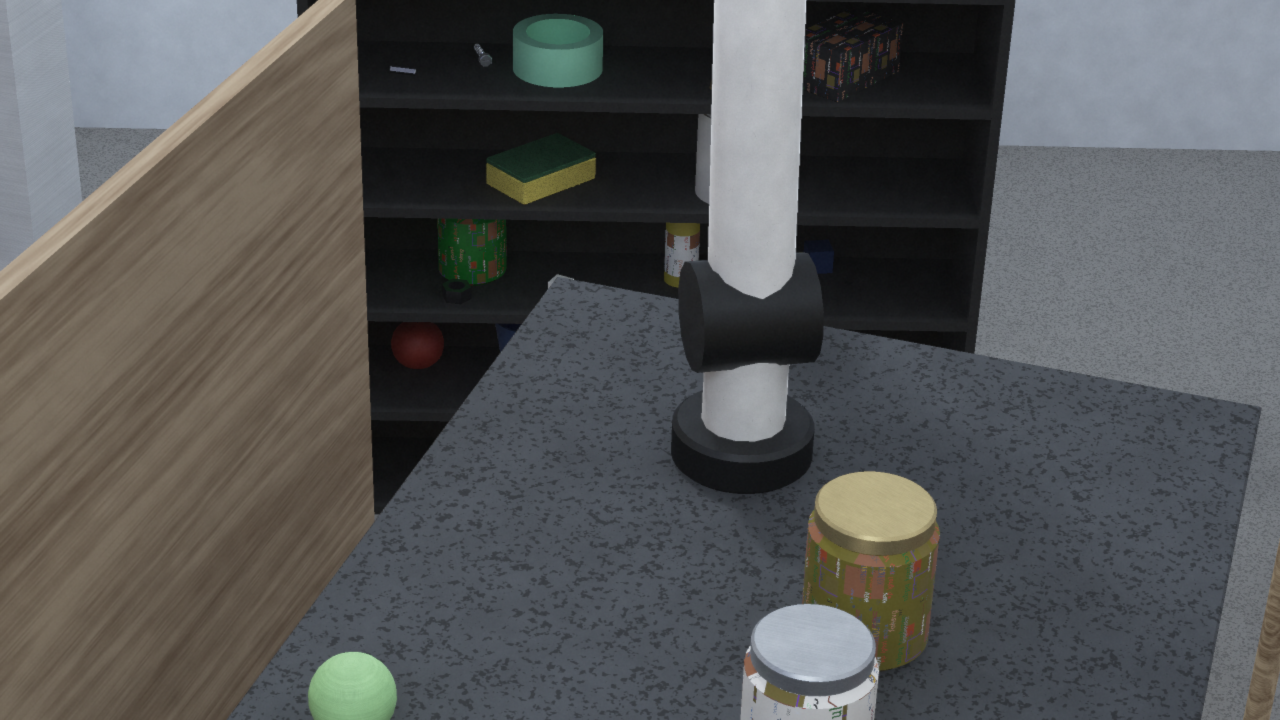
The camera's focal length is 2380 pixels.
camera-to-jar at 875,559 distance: 1.56 m
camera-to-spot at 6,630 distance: 1.64 m
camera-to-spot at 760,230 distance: 1.71 m
